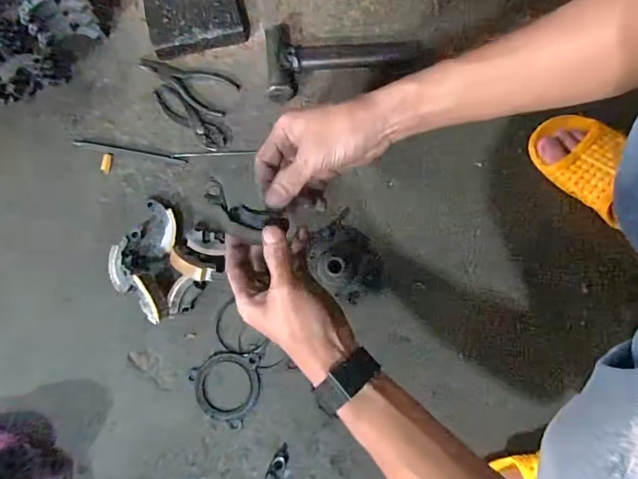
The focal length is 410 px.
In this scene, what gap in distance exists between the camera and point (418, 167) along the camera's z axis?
0.521 metres

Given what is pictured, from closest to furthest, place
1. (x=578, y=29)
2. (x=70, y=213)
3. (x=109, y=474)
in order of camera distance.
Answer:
(x=578, y=29) < (x=109, y=474) < (x=70, y=213)

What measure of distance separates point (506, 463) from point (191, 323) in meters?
0.381

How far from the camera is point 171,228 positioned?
1.643ft

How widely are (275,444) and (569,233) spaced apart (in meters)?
0.423

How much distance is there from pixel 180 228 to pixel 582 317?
481 mm

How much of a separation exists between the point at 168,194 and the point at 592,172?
0.513m

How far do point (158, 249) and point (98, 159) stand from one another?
0.159 m

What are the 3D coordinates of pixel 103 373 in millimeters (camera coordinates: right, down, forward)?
(-257, 160, 489)

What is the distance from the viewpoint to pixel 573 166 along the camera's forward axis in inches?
18.88

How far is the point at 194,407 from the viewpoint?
0.467 meters

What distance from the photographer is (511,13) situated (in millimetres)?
561

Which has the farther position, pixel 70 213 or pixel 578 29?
pixel 70 213

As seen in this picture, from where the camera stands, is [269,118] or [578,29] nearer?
[578,29]

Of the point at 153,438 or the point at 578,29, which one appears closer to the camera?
the point at 578,29

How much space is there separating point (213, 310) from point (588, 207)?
1.530 ft

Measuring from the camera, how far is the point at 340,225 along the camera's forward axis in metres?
0.505

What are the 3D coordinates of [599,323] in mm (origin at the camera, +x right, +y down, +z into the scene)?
(310, 93, 453)

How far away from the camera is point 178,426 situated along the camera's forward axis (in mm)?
465

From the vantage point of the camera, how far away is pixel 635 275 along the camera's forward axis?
0.458 meters

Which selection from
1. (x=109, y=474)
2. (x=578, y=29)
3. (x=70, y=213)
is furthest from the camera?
(x=70, y=213)

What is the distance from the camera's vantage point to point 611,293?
0.458 m

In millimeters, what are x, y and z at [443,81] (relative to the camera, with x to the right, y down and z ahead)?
(97, -122, 317)
